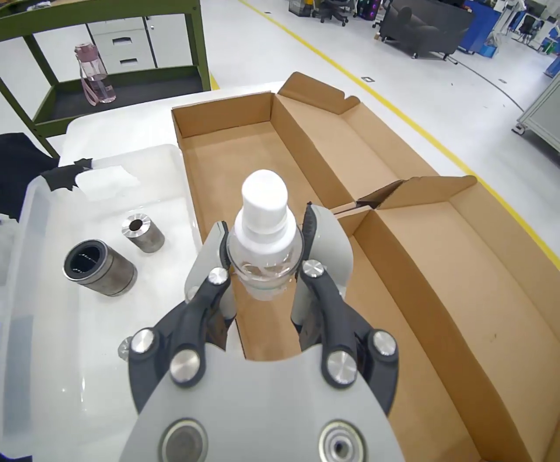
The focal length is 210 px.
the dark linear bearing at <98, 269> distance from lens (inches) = 9
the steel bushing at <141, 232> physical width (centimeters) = 4
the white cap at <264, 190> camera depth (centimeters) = 7
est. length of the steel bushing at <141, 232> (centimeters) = 6
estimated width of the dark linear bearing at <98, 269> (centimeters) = 5
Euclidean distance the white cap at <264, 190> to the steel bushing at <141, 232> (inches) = 10
